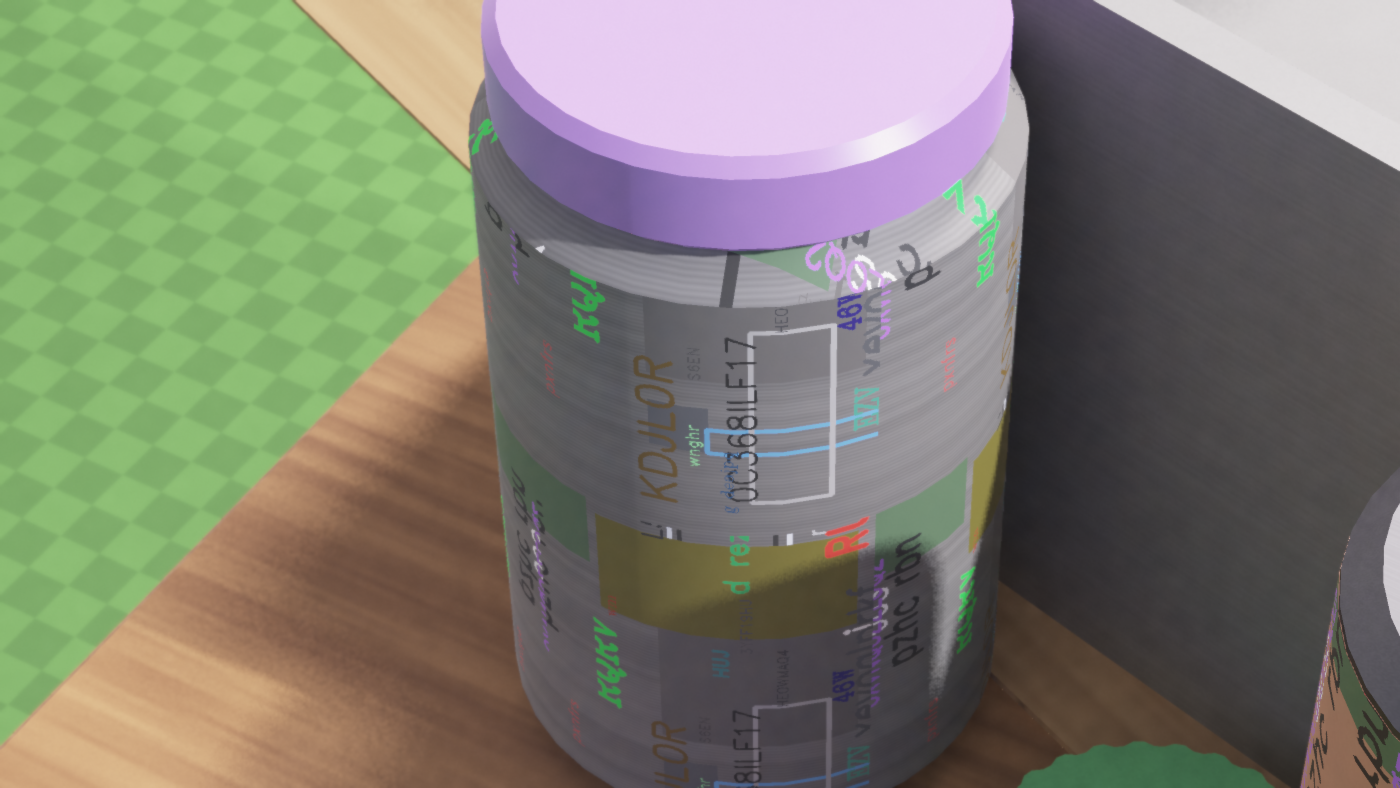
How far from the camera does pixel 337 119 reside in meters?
2.078

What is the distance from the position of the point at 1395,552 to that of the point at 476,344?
0.786ft

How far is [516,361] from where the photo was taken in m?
0.404

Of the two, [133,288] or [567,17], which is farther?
[133,288]

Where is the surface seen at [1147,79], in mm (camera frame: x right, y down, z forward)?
(59, -41, 399)

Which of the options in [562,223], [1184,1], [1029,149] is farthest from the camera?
[1184,1]

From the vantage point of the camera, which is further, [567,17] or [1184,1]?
[1184,1]

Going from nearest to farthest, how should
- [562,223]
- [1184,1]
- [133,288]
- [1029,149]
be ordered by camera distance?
[562,223] < [1029,149] < [1184,1] < [133,288]

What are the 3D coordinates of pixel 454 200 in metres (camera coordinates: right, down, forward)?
(-0.163, -0.128, 2.013)

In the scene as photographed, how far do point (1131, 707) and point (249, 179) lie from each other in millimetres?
1622

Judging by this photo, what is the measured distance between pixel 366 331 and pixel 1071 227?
151.7 cm

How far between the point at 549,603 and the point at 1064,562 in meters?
0.086

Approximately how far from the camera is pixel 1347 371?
39.8cm

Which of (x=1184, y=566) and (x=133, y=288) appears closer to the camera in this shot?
(x=1184, y=566)

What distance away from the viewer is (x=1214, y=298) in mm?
410

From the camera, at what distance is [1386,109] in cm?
56.8

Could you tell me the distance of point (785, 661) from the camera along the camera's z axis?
1.377 feet

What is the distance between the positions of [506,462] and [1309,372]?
4.39 inches

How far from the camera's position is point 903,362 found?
388 mm

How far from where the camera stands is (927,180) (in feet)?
1.230

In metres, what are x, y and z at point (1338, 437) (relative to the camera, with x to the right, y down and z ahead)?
(0.085, 0.006, 0.405)

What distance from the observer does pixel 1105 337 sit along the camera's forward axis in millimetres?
433
